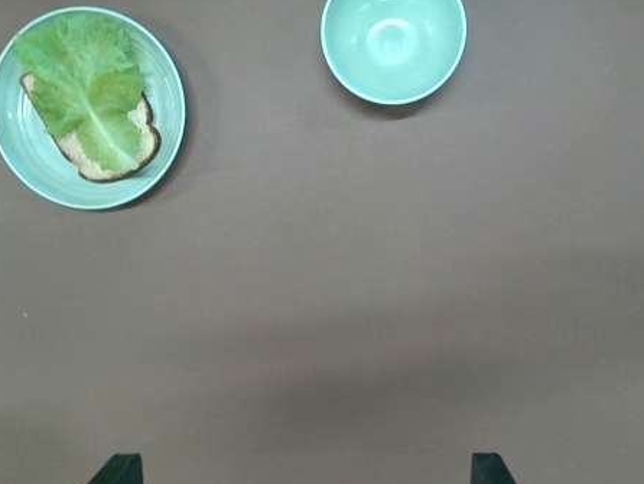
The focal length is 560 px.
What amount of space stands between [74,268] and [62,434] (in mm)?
189

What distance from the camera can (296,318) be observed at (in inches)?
23.63

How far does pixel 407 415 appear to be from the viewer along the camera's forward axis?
0.60 meters

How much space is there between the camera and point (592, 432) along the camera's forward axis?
0.59m

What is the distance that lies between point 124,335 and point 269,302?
16.3 cm

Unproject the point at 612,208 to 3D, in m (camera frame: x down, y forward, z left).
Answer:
(-0.035, 0.570, -0.304)

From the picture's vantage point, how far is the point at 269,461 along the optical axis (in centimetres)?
61.5

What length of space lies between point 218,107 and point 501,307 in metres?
0.36

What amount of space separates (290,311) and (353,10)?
0.31 meters

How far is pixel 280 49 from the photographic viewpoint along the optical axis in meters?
0.58

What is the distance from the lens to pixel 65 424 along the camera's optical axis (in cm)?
62.7

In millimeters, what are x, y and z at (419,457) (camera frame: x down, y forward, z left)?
(236, 604, -107)

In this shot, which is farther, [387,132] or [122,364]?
[122,364]

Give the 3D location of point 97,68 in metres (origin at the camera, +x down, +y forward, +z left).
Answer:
(-0.169, 0.556, 0.219)

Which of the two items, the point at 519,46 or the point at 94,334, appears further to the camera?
the point at 94,334

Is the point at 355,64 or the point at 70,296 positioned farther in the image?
the point at 70,296

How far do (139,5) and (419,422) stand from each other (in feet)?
1.74

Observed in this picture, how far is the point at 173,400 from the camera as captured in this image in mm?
616

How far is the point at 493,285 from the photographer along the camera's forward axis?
0.58 meters

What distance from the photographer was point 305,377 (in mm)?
605

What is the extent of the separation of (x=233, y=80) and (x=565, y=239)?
0.38 metres
